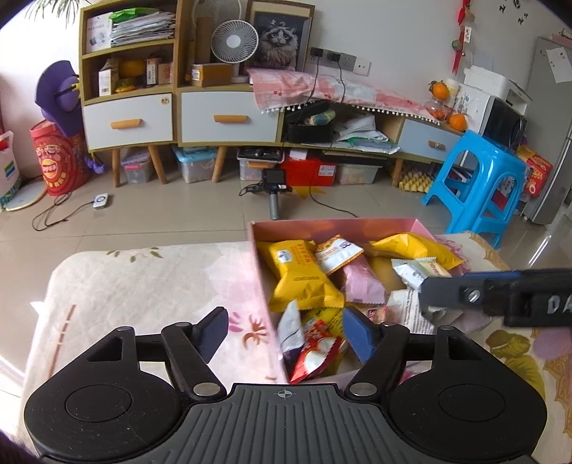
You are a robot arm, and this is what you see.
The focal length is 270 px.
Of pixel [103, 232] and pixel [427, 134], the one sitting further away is pixel [427, 134].
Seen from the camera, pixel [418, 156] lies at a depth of 112.4 cm.
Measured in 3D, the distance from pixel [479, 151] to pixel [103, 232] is 149.0 cm.
